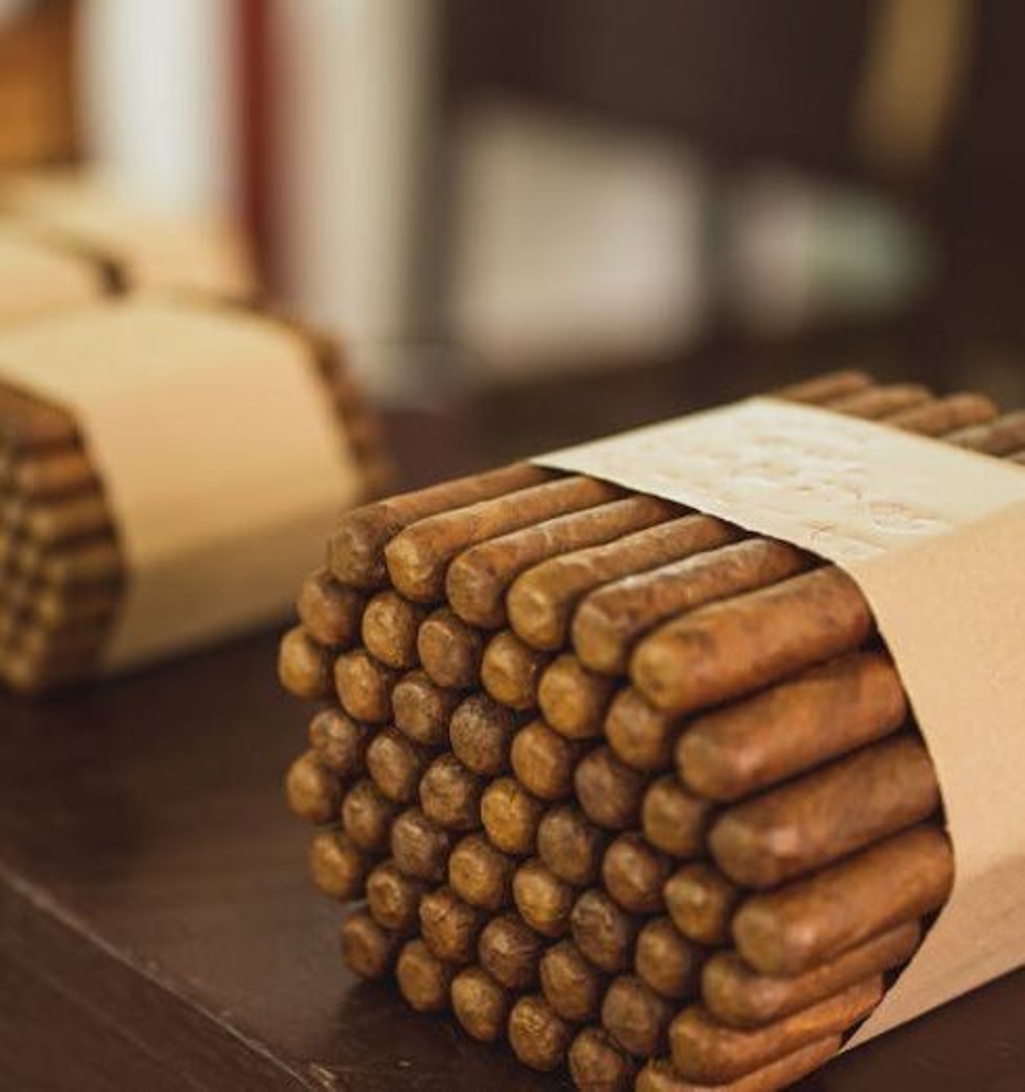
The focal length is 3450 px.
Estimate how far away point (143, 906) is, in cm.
77.5
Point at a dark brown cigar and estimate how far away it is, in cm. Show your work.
Position in the image: (825, 814)
Edges: (716, 862), (931, 768)
Size in pixels = √((931 − 716)² + (862 − 768)²) = 235 px
True size ≈ 4.4 cm
Depth = focal length × true size / size in pixels = 3450 × 4.4 / 235 = 64.6 cm
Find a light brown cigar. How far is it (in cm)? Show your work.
Position in the image: (752, 641)
Edges: (634, 683), (864, 601)
Size in pixels = √((864 − 634)² + (683 − 601)²) = 244 px
True size ≈ 4.6 cm
Depth = focal length × true size / size in pixels = 3450 × 4.6 / 244 = 65.0 cm
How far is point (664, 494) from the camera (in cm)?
71.9
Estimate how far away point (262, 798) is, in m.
0.827
